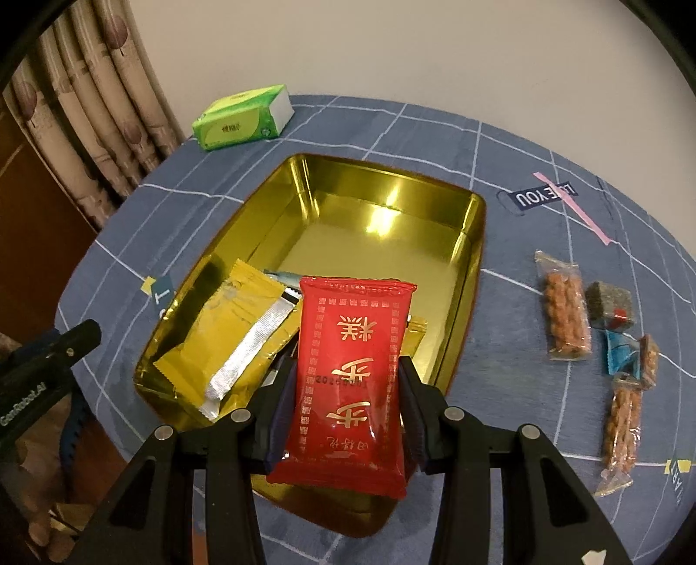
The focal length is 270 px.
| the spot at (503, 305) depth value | 18.7 centimeters. |
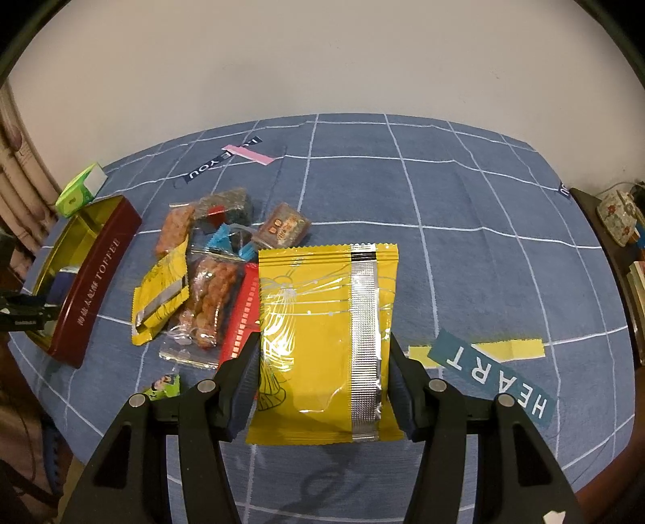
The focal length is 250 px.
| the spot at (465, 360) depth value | 15.8 centimeters. |
